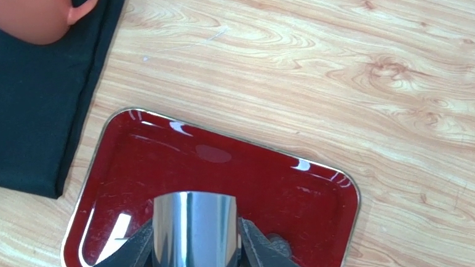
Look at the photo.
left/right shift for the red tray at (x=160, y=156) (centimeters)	left 3.5
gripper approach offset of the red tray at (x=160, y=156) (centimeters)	17.6
